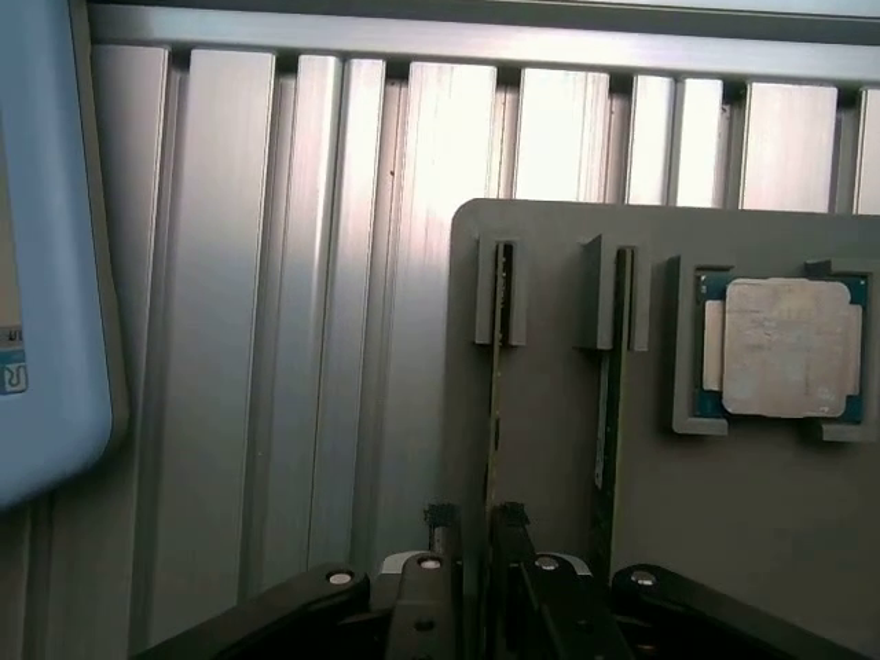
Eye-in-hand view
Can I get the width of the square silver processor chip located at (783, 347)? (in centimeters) 4.3 cm
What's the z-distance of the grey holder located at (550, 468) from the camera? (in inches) 7.2 in
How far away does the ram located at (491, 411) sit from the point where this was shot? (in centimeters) 16.3 cm
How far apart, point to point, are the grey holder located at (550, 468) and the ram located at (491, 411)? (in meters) 0.037 m
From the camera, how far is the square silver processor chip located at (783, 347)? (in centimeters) 16.7 cm
